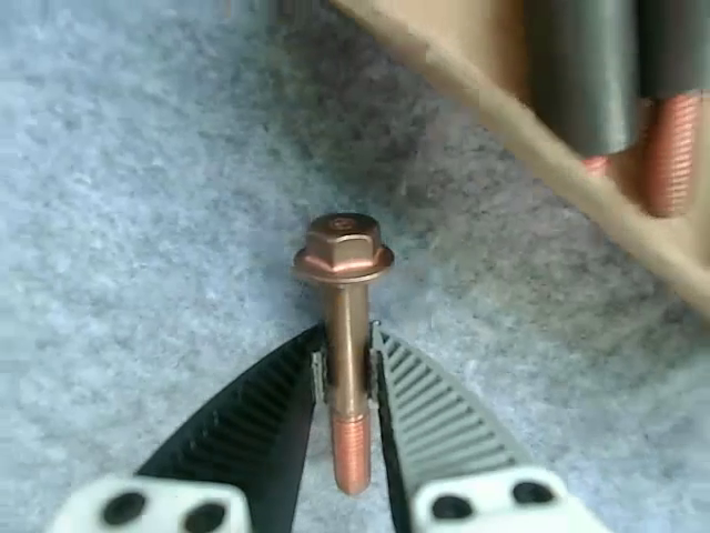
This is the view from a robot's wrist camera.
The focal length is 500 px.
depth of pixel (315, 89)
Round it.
around 10 cm
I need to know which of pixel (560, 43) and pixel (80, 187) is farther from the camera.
pixel (80, 187)
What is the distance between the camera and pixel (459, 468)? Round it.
around 8 cm
